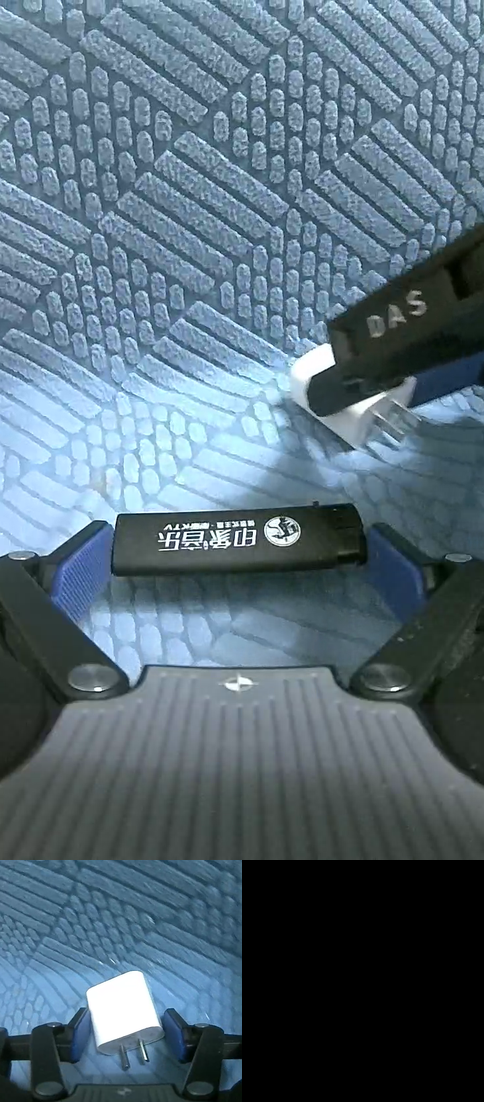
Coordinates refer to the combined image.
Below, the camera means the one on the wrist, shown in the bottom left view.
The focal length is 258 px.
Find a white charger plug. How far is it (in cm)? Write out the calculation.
Pixel: (122, 1011)
Edge pixels: (92, 1032), (155, 1010)
Span in the image = √((155 - 92)² + (1032 - 1010)²) = 67 px
Actual span ≈ 3.5 cm
Depth = focal length · actual span / span in the image = 258 · 3.5 / 67 = 13.5 cm
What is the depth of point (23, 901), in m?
0.158
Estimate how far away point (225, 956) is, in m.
0.155
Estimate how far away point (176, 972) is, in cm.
17.7
